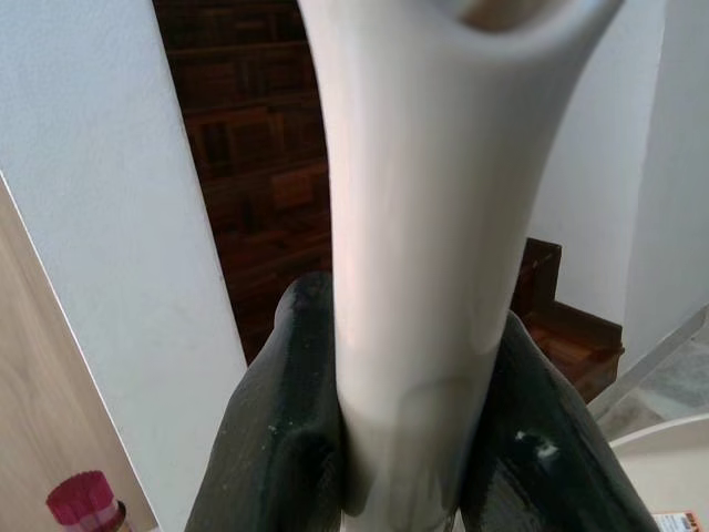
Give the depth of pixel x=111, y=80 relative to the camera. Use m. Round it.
0.37
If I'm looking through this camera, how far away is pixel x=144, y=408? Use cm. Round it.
47
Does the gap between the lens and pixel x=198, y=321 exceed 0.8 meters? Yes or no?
No.
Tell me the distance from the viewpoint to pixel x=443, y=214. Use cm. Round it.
6
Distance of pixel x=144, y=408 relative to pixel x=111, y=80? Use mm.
320
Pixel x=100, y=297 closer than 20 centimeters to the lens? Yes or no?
No.
